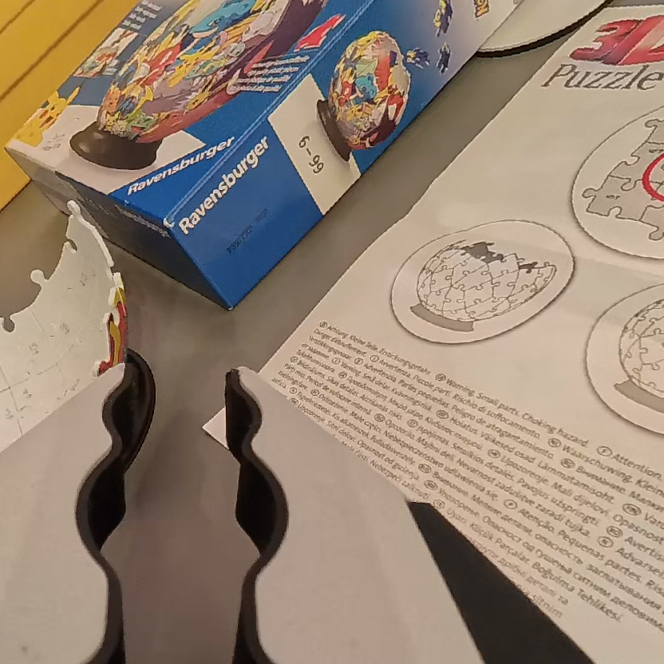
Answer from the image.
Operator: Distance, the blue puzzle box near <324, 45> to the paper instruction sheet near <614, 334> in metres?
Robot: The estimated distance from the paper instruction sheet near <614, 334> to the blue puzzle box near <324, 45> is 0.137 m.
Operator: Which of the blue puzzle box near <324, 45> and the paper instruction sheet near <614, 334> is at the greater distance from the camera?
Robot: Of the blue puzzle box near <324, 45> and the paper instruction sheet near <614, 334>, the more distant from the viewpoint is the blue puzzle box.
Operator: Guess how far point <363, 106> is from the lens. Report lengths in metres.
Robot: The distance from the camera to point <363, 106> comes out to 0.260 m.
